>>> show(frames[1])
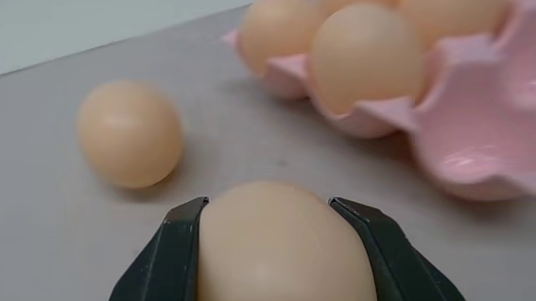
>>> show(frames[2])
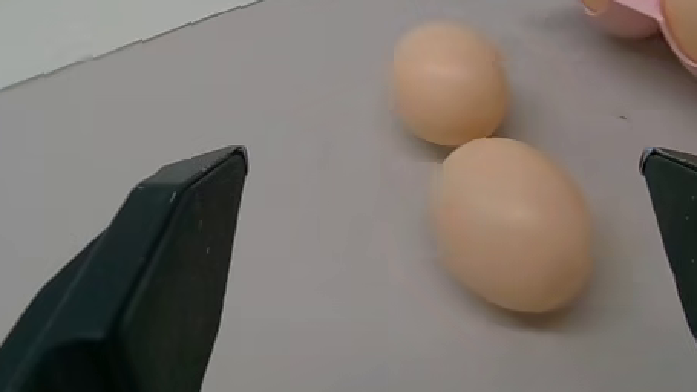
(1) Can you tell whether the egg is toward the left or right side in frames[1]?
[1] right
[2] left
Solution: 2
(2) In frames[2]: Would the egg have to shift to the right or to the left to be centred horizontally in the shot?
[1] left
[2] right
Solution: 1
